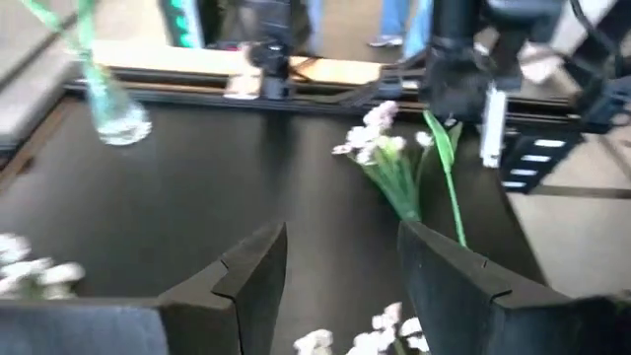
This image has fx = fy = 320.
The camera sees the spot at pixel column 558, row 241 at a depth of 143.8 centimetres.
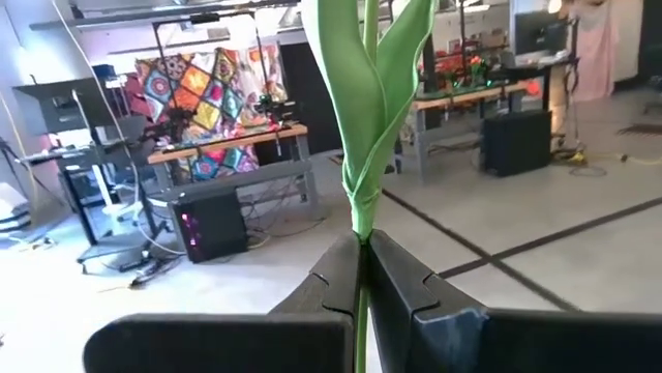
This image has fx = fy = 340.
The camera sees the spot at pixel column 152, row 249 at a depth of 294.1 centimetres.
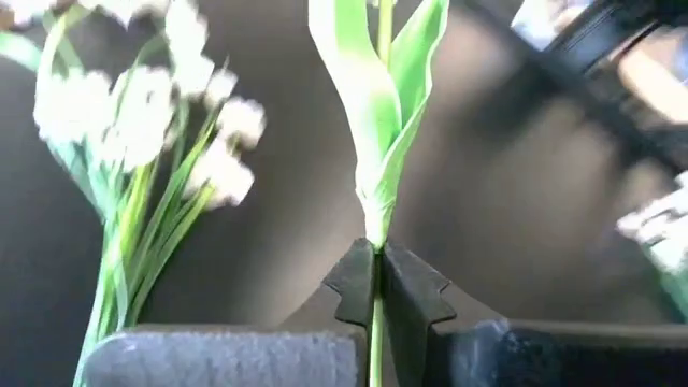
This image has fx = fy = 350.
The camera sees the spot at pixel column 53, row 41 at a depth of 21.5 centimetres.
